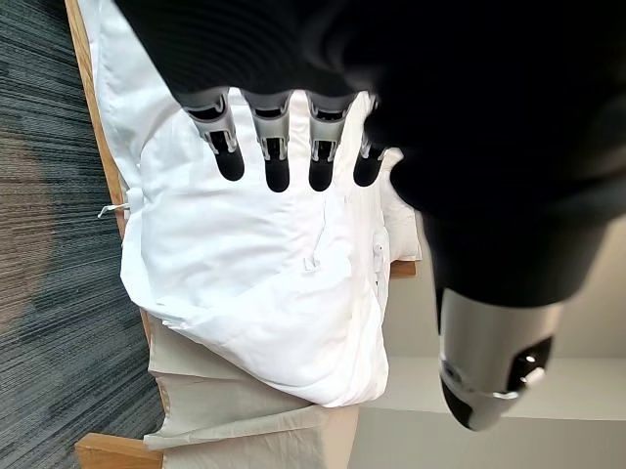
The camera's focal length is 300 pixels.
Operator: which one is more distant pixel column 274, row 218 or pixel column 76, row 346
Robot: pixel column 76, row 346
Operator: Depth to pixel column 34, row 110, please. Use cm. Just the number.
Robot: 63.1
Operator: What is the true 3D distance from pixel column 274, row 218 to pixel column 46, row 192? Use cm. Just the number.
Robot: 55.7
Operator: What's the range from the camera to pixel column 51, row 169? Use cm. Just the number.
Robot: 65.6
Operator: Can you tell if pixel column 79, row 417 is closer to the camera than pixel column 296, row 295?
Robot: No.
